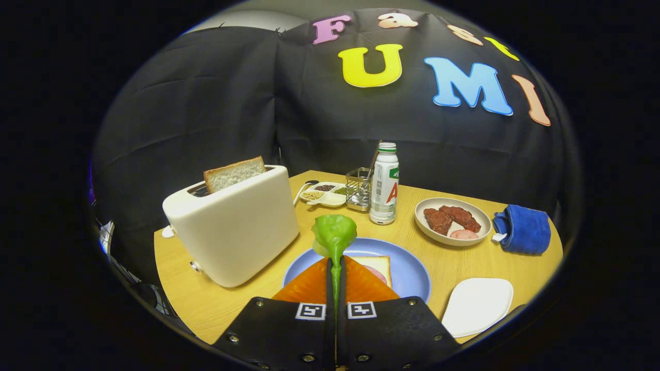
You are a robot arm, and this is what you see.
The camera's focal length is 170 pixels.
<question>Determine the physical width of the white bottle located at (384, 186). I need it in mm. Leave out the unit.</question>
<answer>58</answer>
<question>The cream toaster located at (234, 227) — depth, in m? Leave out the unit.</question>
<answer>0.183</answer>
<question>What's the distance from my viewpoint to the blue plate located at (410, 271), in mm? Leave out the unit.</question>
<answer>210</answer>
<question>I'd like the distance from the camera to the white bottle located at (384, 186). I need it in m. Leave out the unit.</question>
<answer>0.334</answer>
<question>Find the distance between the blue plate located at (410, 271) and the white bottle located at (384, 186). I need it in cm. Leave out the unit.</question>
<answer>20.0</answer>
